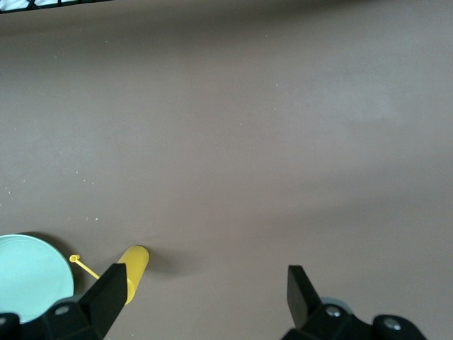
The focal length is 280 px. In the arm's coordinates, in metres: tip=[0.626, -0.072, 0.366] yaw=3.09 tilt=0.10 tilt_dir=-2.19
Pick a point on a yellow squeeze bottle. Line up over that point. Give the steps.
Yellow squeeze bottle: pixel (136, 258)
Where the gripper would land: (211, 195)
Error right in the image: about -0.132 m
Error up in the image: about -0.100 m
Image right, in the arm's axes = (cos(yaw), sin(yaw)) = (cos(3.09), sin(3.09)) = (-0.999, 0.052)
Image up, in the arm's axes = (-sin(yaw), cos(yaw)) = (-0.052, -0.999)
Move = error right * image right + error up * image up = -0.132 * (-0.999, 0.052) + (-0.100) * (-0.052, -0.999) = (0.137, 0.093) m
Target = tip + move = (0.626, -0.072) + (0.137, 0.093) = (0.763, 0.021) m
Distance to move = sqrt(0.137^2 + 0.093^2) = 0.166 m
Lined up to begin with (within 0.02 m)? 0.166 >= 0.02, so no
